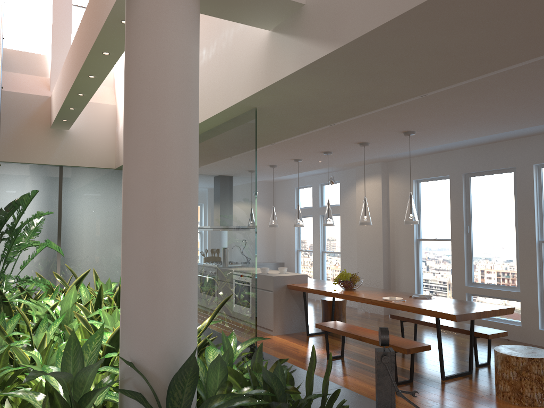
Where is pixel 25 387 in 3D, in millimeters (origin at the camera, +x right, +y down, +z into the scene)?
(-1455, 1079, 2778)

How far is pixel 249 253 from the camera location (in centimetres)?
308

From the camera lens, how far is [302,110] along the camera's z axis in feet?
10.4

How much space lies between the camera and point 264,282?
6.91 meters

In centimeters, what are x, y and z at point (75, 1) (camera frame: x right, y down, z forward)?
(-300, -309, 720)

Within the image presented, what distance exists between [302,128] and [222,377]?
6.93ft

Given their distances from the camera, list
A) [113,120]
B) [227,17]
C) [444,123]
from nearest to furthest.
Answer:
[227,17], [444,123], [113,120]

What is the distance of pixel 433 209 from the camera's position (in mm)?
7687

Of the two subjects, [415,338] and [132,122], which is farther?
[415,338]

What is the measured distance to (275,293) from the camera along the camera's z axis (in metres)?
6.70

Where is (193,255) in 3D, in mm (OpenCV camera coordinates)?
(-339, 220, 2024)

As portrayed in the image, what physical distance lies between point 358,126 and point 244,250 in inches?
88.3

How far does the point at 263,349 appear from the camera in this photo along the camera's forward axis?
19.3 ft

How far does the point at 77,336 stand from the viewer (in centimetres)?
335

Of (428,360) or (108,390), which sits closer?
(108,390)

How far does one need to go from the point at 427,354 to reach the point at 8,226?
4.75 metres

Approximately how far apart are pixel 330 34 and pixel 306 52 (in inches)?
7.4

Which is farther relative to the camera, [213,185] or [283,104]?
[213,185]

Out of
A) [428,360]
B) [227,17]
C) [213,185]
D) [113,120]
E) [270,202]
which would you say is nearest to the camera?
[227,17]

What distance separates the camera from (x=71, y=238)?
5787 mm

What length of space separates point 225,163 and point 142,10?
1.57 metres

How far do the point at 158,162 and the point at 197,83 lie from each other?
0.42m

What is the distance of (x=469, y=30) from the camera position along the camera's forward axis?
6.25 feet
